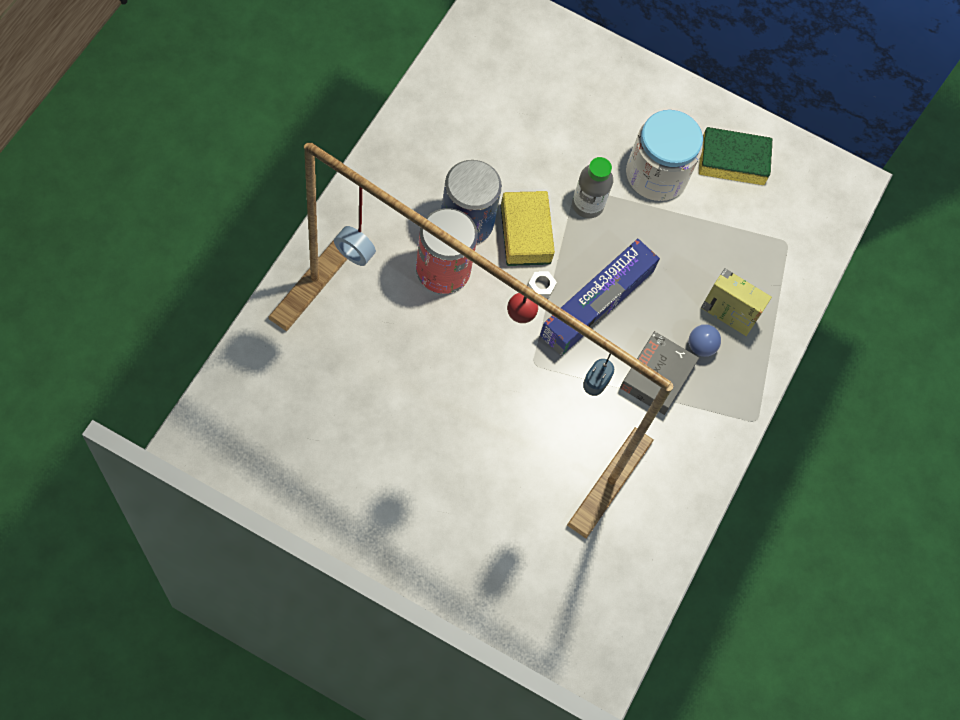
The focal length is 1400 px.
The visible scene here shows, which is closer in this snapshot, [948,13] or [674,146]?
[674,146]

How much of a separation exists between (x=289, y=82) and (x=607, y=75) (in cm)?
95.6

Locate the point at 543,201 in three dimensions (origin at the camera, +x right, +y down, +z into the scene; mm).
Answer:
(86, -214, 1898)

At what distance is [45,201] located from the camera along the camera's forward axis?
2.64 metres

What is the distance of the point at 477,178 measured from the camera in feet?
5.96

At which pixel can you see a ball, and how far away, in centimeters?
(704, 340), 183.5 centimeters

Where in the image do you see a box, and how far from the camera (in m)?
(735,302), 1.833 m

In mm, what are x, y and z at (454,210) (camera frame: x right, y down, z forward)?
(-33, -191, 1796)

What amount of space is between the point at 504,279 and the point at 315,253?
14.32 inches

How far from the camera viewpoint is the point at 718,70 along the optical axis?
2.35m

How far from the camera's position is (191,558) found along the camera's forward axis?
6.139 feet

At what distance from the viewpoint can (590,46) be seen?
2.04 meters

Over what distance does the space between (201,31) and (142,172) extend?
0.34 metres

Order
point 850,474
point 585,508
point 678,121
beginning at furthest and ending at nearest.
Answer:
point 850,474 > point 678,121 > point 585,508

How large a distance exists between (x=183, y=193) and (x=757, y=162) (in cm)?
119.2

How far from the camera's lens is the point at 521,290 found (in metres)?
1.50

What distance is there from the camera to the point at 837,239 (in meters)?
1.96

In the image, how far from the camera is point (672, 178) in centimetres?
189.1

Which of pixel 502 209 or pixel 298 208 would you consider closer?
pixel 502 209
